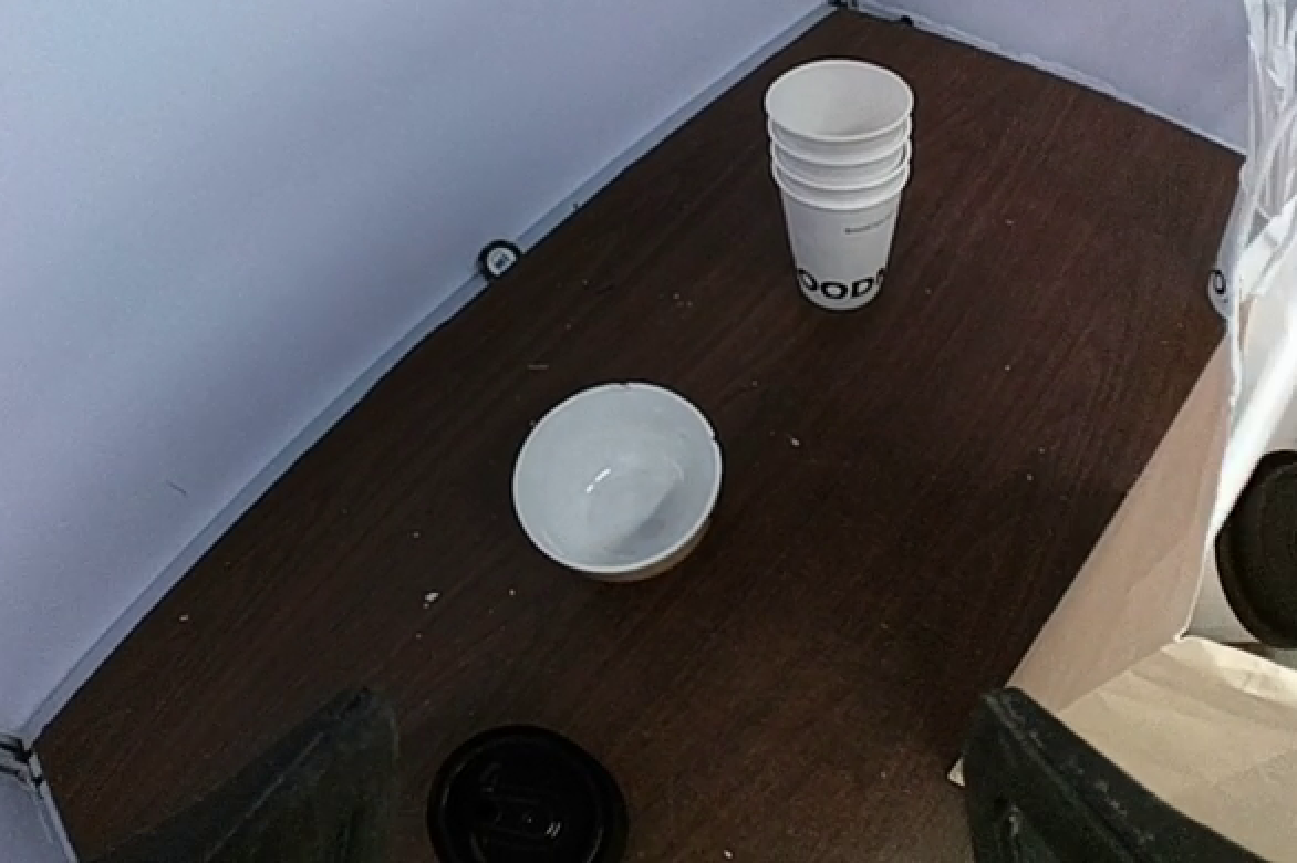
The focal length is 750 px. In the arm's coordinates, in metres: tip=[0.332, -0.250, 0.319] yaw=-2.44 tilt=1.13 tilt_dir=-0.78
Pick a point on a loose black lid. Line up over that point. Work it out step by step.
Loose black lid: at (527, 802)
Where the gripper would land: (781, 836)
Offset right in the image: about -0.118 m
Offset up in the image: about 0.013 m
Image right, in the arm's axes = (cos(yaw), sin(yaw)) = (cos(-2.44), sin(-2.44)) = (-0.764, -0.645)
Image up, in the arm's axes = (-sin(yaw), cos(yaw)) = (0.645, -0.764)
Move = offset right * image right + offset up * image up = -0.118 * (-0.764, -0.645) + 0.013 * (0.645, -0.764) = (0.099, 0.066) m
New position = tip + move = (0.332, -0.250) + (0.099, 0.066) = (0.431, -0.184) m
Distance to move = sqrt(0.099^2 + 0.066^2) = 0.119 m
Lined up to begin with (within 0.02 m)? 0.119 >= 0.02, so no
